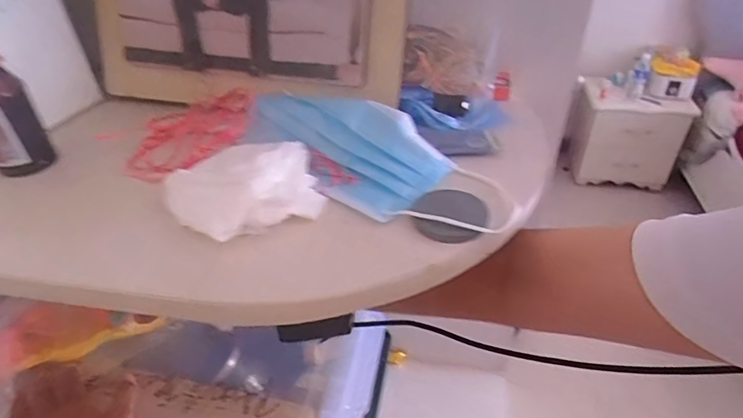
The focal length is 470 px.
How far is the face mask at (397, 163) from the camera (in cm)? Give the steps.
Opposite edges: (252, 107), (498, 230)
Actual size ≈ 19.4 cm
Apparent size = sqrt((498 - 252)^2 + (230 - 107)^2) = 275 px
Distance = focal length * actual size / apparent size = 470 * 19.4 / 275 = 33.2 cm
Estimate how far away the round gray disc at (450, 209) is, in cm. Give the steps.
Opposite edges: (409, 209), (487, 209)
Actual size ≈ 4.9 cm
Apparent size = 487 - 409 = 78 px
Distance = focal length * actual size / apparent size = 470 * 4.9 / 78 = 29.5 cm
